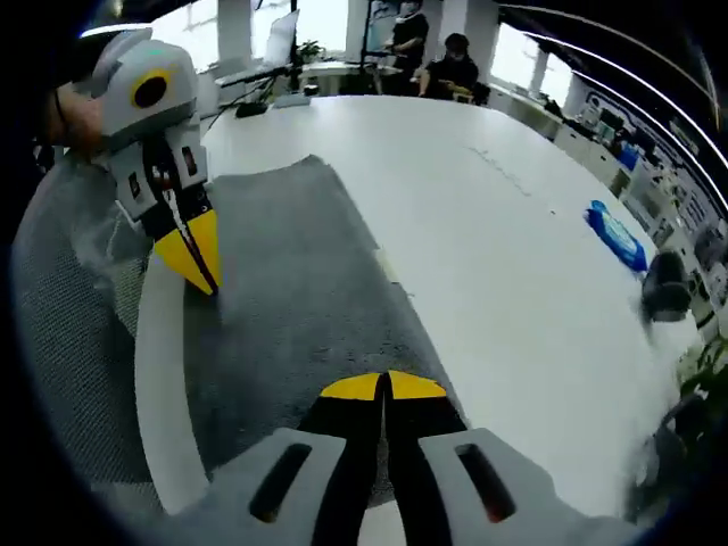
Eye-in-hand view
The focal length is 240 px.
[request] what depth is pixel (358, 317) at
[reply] Relative to the camera, pixel (358, 317) sits at a depth of 18.1 cm.
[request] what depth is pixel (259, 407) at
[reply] Relative to the camera, pixel (259, 407) sits at a depth of 12.6 cm.
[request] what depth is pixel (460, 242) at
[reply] Relative to the camera, pixel (460, 242) sits at a depth of 24.7 cm.
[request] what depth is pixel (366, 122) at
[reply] Relative to the camera, pixel (366, 122) sits at a depth of 46.9 cm.
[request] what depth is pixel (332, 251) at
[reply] Relative to the camera, pixel (332, 251) sits at a depth of 22.3 cm.
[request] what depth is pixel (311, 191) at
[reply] Relative to the camera, pixel (311, 191) sits at a depth of 28.1 cm.
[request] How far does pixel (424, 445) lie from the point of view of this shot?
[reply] In this image, the depth of pixel (424, 445) is roughly 5.0 cm.
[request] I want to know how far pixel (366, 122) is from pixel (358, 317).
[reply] The vector from pixel (366, 122) to pixel (358, 317) has a length of 46.0 cm.
